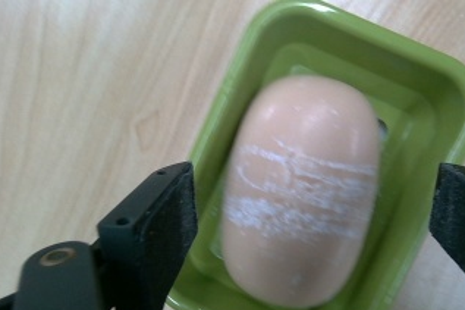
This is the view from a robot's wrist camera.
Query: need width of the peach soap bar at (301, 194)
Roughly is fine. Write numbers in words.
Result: six centimetres
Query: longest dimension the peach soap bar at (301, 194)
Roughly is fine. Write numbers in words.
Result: nine centimetres
